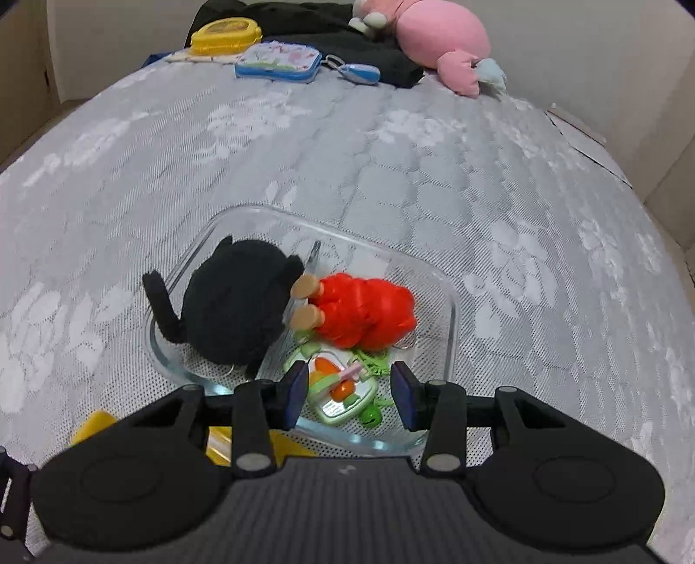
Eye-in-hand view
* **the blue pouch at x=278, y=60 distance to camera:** 0.47 m.
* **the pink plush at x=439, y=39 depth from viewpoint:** 0.58 m.
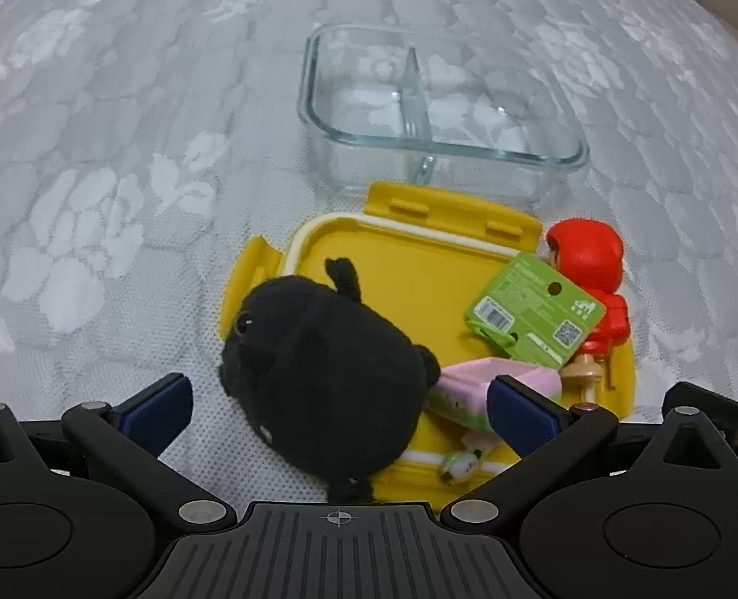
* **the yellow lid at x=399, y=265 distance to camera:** 0.27 m.
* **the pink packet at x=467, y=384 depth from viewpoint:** 0.19 m.
